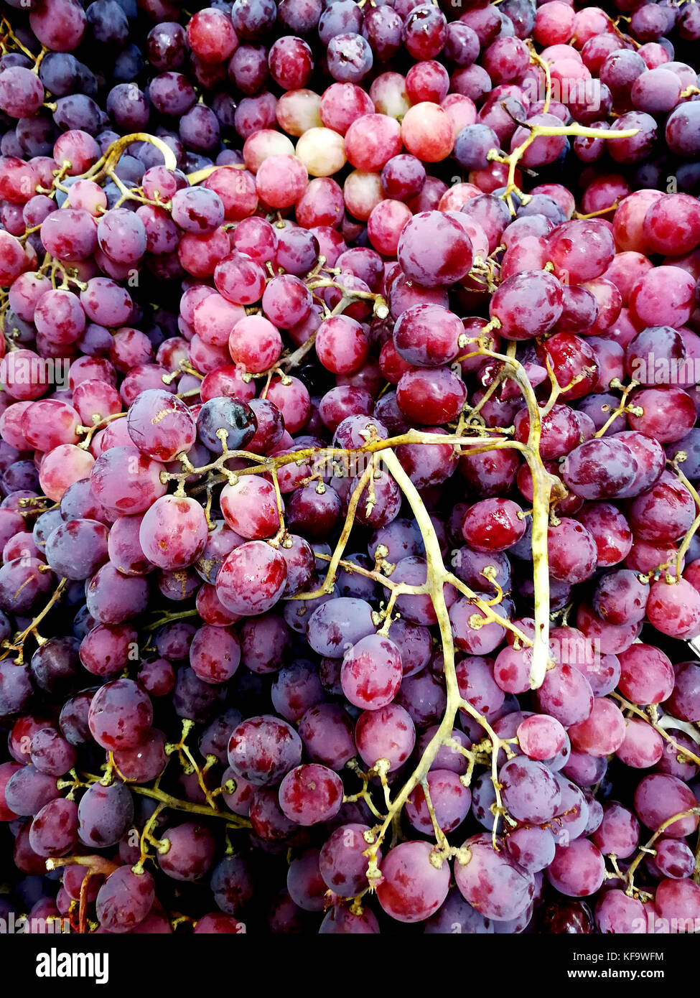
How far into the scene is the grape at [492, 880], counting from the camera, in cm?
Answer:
Approx. 19.0 centimetres.
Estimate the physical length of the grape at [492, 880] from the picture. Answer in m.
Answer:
Approx. 0.024 metres.
